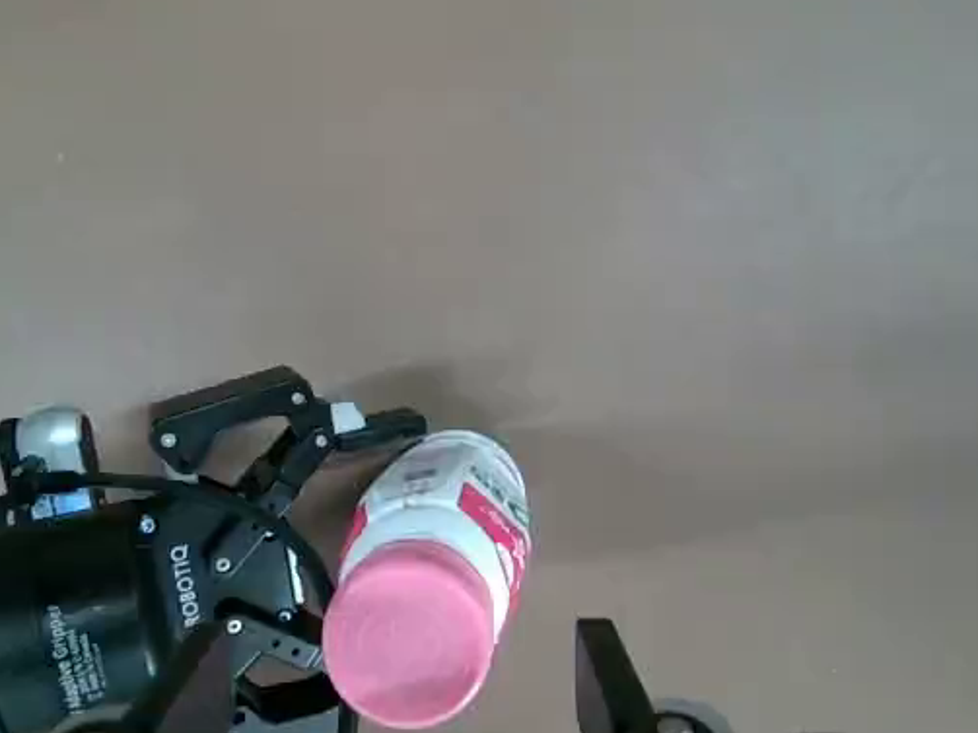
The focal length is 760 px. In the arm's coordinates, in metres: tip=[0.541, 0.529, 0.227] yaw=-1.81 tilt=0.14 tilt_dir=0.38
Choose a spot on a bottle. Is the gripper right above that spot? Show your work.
Bottle: pixel (436, 551)
Spot straight below the gripper: (416, 619)
Offset right in the image ≈ 0.003 m
Offset up in the image ≈ 0.012 m
Image right, in the arm's axes = (cos(yaw), sin(yaw)) = (cos(-1.81), sin(-1.81)) = (-0.237, -0.972)
Image up, in the arm's axes = (-sin(yaw), cos(yaw)) = (0.972, -0.237)
Move = offset right × image right + offset up × image up = 0.003 × (-0.237, -0.972) + 0.012 × (0.972, -0.237) = (0.011, -0.006) m
New position = tip + move = (0.541, 0.529) + (0.011, -0.006) = (0.552, 0.523) m
Length of the move = √(0.011² + (-0.006)²) = 0.013 m
Lined up (within 0.02 m)? 0.013 < 0.02, so yes
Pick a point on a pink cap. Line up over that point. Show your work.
Pink cap: pixel (411, 623)
Spot straight below the gripper: (416, 619)
Offset right in the image ≈ -0.001 m
Offset up in the image ≈ 0.000 m
Image right, in the arm's axes = (cos(yaw), sin(yaw)) = (cos(-1.81), sin(-1.81)) = (-0.237, -0.972)
Image up, in the arm's axes = (-sin(yaw), cos(yaw)) = (0.972, -0.237)
Move = offset right × image right + offset up × image up = -0.001 × (-0.237, -0.972) + 0.000 × (0.972, -0.237) = (0.000, 0.001) m
New position = tip + move = (0.541, 0.529) + (0.000, 0.001) = (0.541, 0.530) m
Length of the move = √(0.000² + 0.001²) = 0.001 m
Lined up already (within 0.02 m)? 0.001 < 0.02, so yes
